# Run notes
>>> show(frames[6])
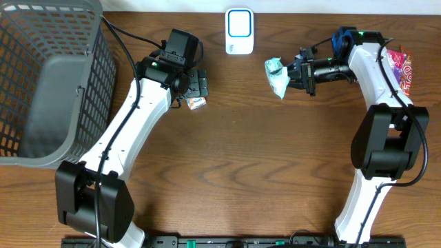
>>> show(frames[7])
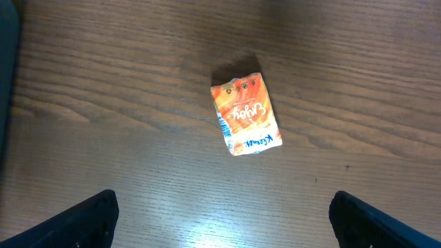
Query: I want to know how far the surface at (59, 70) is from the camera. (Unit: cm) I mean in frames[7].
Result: 23.9
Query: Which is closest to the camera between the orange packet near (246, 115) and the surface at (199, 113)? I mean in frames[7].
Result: orange packet near (246, 115)
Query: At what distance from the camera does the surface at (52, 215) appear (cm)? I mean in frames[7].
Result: 24.5
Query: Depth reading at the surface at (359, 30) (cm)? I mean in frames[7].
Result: 24.3
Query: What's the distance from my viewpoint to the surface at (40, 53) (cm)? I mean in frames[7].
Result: 23.8
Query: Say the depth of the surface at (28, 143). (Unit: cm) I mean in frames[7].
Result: 24.2
